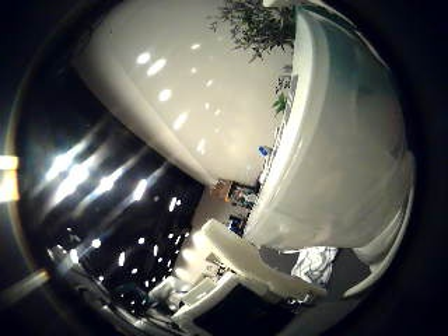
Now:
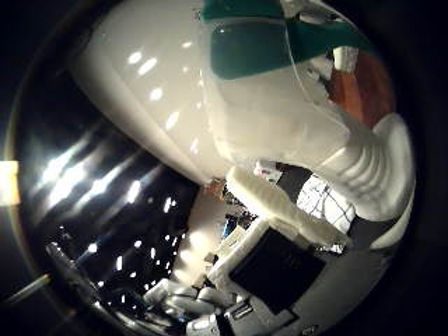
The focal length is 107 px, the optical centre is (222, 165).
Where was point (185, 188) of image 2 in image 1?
[191, 188]
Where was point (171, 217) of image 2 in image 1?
[175, 216]
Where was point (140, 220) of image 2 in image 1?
[145, 218]
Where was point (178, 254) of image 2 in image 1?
[180, 252]
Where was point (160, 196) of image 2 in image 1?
[166, 195]
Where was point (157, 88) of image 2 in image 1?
[166, 89]
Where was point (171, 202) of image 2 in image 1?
[176, 201]
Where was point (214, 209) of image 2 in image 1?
[219, 209]
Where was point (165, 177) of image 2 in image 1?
[171, 176]
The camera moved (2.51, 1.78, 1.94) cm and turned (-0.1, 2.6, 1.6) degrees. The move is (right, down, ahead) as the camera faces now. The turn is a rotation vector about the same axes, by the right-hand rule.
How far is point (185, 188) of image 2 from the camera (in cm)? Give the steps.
Same point in image 1: (191, 188)
Lens distortion: small
Without the rotation = (191, 188) rotated by (0.1, -2.6, -1.6) degrees = (186, 189)
Disparity in x = 186 − 185 = 1 px, too small to triangulate
Estimated depth ≈ 533.4 cm
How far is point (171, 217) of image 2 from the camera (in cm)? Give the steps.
Same point in image 1: (175, 216)
Lens distortion: too large to triangulate
Estimated depth ≈ 459.1 cm
